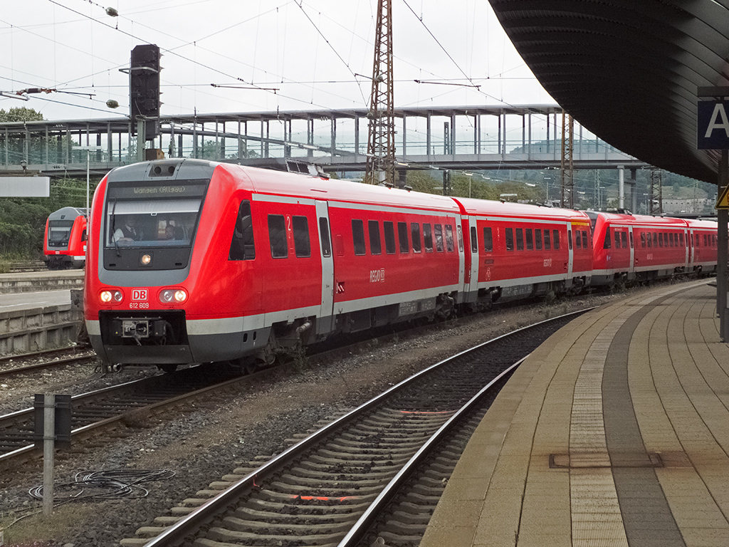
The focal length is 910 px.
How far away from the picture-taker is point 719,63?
1067 cm

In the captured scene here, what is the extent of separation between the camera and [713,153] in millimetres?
19531

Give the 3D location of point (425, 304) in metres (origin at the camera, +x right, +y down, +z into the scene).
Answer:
(1.29, 0.66, 19.25)

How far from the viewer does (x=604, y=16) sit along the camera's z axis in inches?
369

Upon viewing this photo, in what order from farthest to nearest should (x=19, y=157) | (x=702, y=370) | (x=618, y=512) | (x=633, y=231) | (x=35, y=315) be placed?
(x=19, y=157) → (x=633, y=231) → (x=35, y=315) → (x=702, y=370) → (x=618, y=512)

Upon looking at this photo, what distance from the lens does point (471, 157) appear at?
214 feet

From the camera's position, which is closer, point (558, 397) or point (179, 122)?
point (558, 397)

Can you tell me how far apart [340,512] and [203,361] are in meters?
5.10

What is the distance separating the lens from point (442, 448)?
8609 mm

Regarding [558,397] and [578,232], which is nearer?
[558,397]

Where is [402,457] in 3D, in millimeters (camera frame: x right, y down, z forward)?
(344, 1662, 8211)

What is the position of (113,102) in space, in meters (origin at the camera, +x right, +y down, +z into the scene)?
(-7.06, -4.82, 25.59)

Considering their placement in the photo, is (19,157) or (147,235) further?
(19,157)

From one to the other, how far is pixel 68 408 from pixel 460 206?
15713mm

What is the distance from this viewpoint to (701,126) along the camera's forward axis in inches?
443

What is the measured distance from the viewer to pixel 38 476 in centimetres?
765

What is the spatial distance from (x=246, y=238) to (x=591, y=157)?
57.5 meters

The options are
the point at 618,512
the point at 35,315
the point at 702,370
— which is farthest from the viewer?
the point at 35,315

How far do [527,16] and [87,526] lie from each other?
6.98 meters

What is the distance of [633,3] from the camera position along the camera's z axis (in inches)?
344

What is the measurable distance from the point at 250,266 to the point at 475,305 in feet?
40.6

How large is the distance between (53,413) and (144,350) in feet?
15.0

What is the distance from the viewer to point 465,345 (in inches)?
693
